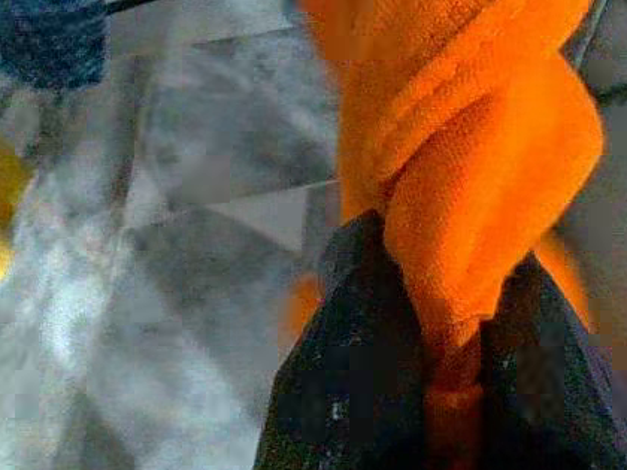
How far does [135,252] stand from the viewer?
0.790 metres

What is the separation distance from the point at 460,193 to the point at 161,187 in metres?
0.798

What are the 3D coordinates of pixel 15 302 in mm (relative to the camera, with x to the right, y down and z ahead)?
(-356, 80, 769)

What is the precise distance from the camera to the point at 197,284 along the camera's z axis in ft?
2.525

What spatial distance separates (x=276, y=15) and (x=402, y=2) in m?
0.924

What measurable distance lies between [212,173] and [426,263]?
2.585ft

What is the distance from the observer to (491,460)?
6.2 cm

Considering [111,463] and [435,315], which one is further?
[111,463]

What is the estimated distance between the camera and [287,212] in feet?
2.651

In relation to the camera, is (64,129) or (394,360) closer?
(394,360)

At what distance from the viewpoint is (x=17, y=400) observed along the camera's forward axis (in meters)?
0.721

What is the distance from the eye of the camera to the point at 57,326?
75.5 cm

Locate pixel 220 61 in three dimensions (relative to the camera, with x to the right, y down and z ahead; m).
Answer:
(-0.135, -0.254, 0.900)

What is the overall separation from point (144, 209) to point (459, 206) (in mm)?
790

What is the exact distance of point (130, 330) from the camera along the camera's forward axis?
0.748 metres

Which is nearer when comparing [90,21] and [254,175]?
[90,21]

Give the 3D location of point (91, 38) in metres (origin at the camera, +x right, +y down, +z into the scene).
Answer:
(-0.178, -0.160, 0.506)

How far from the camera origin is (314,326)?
64 mm

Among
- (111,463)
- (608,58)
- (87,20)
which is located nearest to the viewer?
(608,58)

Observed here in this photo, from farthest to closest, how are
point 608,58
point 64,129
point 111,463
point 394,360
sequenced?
point 64,129 → point 111,463 → point 608,58 → point 394,360

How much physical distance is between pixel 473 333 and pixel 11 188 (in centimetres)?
81.1

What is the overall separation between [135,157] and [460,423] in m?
0.833

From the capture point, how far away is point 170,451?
68.8cm
